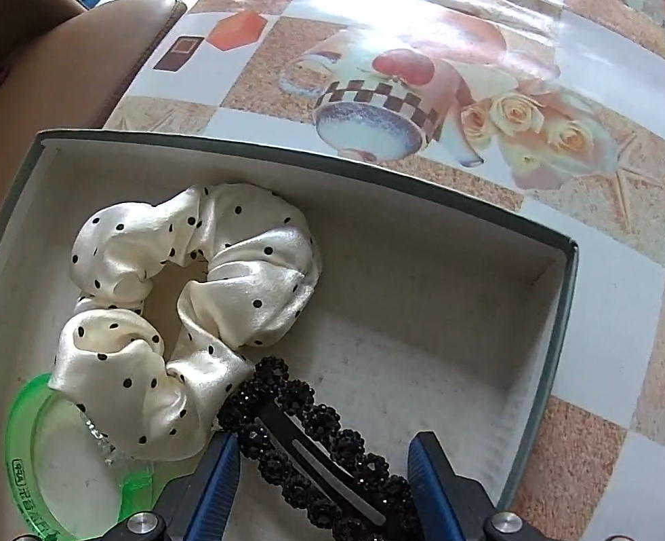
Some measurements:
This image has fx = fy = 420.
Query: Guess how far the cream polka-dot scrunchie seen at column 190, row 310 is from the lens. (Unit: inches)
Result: That's 4.6 inches.
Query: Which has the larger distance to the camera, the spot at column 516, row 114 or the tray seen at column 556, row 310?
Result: I'd go with the spot at column 516, row 114.
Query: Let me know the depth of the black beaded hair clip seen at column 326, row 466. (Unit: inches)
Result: I'd say 4.3 inches.
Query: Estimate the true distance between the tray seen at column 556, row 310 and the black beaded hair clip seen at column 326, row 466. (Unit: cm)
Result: Somewhere around 7.7 centimetres.
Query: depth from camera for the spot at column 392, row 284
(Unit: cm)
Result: That's 13.3 centimetres.
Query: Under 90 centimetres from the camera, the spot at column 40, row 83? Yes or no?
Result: Yes
